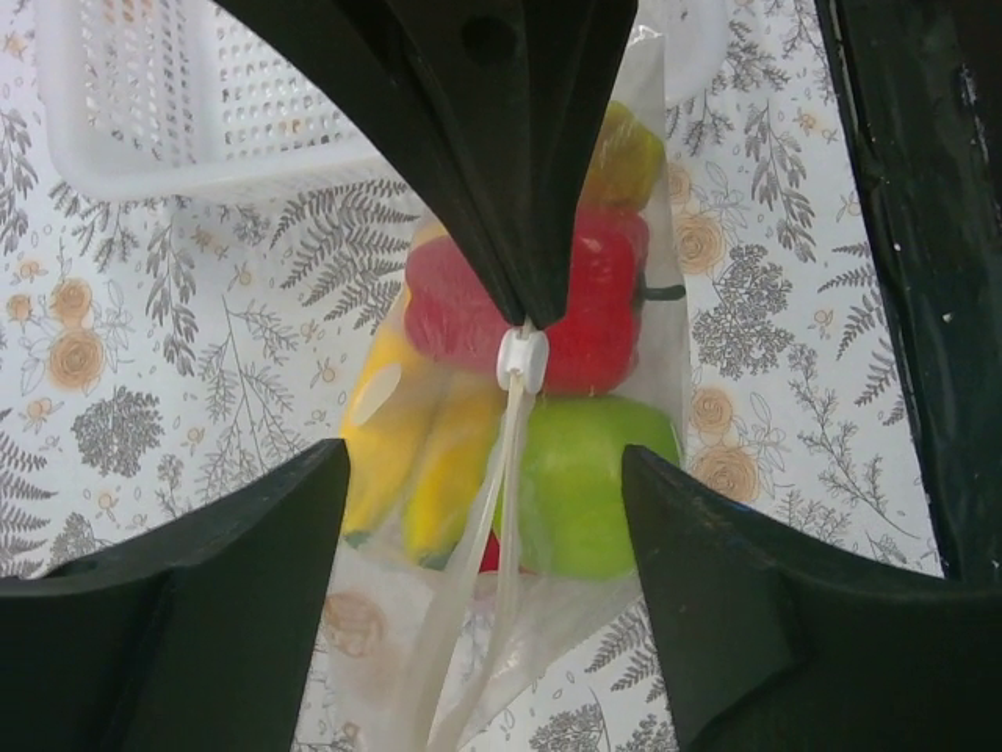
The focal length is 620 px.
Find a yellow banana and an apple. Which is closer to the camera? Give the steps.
Yellow banana: pixel (398, 387), depth: about 23.5 cm
Apple: pixel (572, 517), depth: about 21.1 cm
Compare the depths: 21.1 < 23.5
Closer: apple
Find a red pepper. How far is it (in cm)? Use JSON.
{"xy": [454, 325], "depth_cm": 21.7}
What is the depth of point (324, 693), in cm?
37.0
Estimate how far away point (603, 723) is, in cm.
35.5
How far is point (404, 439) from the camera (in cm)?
23.3
